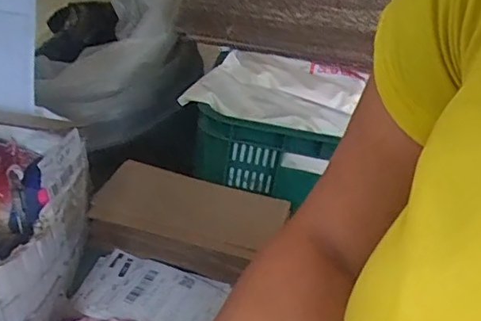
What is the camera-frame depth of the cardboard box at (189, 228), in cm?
73.7
